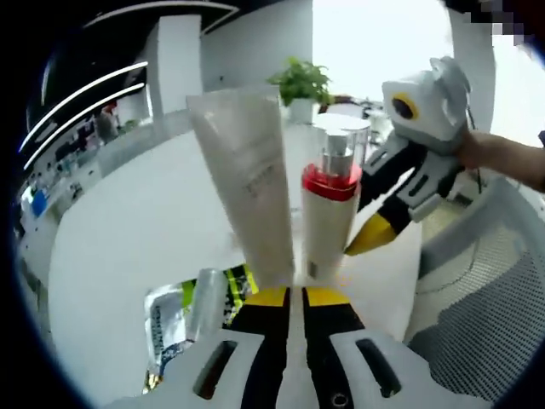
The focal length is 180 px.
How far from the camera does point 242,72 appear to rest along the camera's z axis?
2072 millimetres

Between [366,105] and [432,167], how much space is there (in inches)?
50.73

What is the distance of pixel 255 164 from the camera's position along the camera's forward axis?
0.078 m

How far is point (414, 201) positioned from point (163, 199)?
442mm

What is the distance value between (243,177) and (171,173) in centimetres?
49.8

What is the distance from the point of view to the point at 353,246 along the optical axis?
0.489ft

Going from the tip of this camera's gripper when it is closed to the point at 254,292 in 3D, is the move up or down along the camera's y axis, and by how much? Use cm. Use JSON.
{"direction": "down", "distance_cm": 4.0}

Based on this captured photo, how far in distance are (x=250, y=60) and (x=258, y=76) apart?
12.45 inches

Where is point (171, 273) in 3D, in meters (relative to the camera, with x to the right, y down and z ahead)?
(-0.160, 0.086, 0.194)

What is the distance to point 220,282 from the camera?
0.526ft

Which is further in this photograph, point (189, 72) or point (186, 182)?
point (189, 72)

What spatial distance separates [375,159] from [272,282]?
15.7 cm

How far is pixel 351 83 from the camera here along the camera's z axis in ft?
5.429

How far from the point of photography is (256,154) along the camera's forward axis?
0.253 ft

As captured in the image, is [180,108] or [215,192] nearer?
[215,192]

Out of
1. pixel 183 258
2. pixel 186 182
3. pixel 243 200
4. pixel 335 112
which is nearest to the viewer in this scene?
pixel 243 200

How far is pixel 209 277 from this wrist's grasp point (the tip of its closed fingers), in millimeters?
89

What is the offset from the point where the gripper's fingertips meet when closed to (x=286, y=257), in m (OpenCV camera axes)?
(0.000, -0.016, 0.003)

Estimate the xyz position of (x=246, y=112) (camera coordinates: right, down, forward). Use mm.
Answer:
(-18, -40, 65)

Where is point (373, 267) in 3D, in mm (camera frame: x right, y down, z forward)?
(103, 72, 201)

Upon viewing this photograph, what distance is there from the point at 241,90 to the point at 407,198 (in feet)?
0.453

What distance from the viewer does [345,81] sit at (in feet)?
5.468

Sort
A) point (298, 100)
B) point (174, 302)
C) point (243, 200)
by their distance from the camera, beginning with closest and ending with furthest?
1. point (243, 200)
2. point (174, 302)
3. point (298, 100)

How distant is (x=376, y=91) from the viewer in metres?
1.566

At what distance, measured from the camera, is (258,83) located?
211.4cm

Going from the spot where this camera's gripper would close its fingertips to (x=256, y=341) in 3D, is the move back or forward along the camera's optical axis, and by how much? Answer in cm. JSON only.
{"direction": "back", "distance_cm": 6.7}
